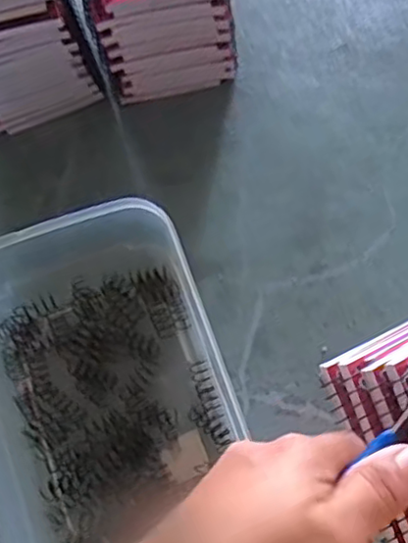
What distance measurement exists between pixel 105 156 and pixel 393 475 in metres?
0.403

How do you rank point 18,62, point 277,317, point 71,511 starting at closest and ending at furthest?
point 71,511 → point 277,317 → point 18,62

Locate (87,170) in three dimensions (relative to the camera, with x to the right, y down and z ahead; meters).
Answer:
(-0.087, -0.075, 0.542)

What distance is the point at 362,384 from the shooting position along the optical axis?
273mm

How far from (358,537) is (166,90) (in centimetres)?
44.6

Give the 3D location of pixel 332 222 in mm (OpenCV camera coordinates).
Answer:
(98, -37, 490)

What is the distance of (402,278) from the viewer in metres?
0.465

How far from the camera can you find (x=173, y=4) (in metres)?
0.503

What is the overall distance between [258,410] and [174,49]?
281 mm

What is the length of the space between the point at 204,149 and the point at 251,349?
0.560ft

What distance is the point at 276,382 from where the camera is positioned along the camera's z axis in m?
0.446

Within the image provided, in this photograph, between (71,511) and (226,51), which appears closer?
(71,511)

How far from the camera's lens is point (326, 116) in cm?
53.2

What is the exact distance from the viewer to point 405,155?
1.665 ft

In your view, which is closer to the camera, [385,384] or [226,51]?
[385,384]

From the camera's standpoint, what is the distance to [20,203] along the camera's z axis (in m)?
0.534

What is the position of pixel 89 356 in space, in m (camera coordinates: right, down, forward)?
(-0.079, 0.061, 0.465)

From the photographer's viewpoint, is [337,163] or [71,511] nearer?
[71,511]

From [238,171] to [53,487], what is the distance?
0.272 metres

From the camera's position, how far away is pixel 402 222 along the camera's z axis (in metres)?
0.484

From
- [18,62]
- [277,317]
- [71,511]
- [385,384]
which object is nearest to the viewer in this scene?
[385,384]

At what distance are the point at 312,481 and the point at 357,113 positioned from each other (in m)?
0.395

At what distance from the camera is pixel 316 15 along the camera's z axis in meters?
0.578
